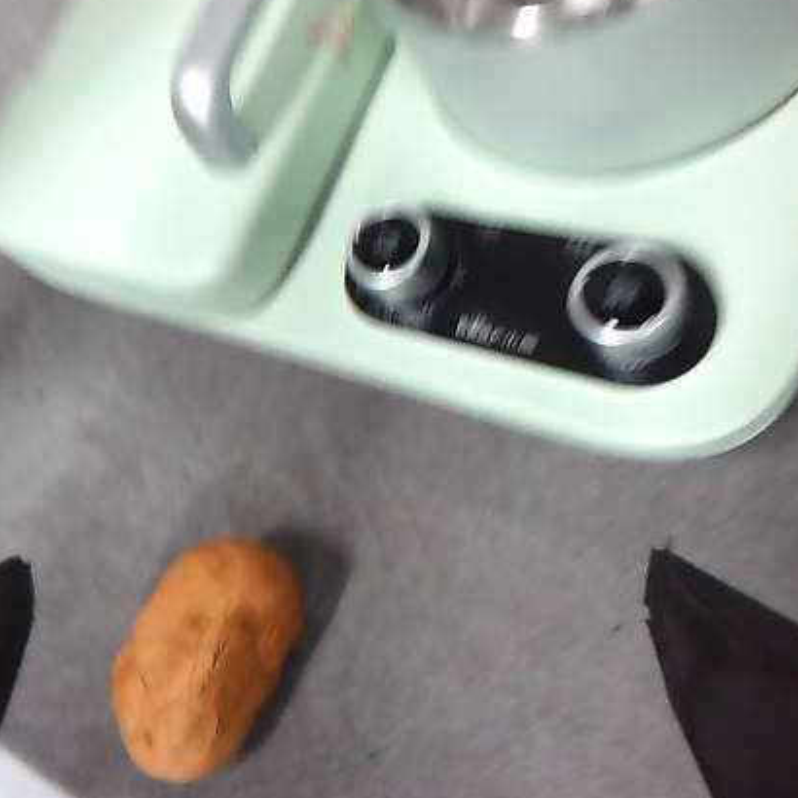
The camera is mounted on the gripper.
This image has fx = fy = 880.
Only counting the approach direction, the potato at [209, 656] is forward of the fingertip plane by 15 centimeters.
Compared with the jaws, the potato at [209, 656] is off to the left.
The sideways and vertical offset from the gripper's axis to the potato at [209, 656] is 5 centimeters left and 14 centimeters down.
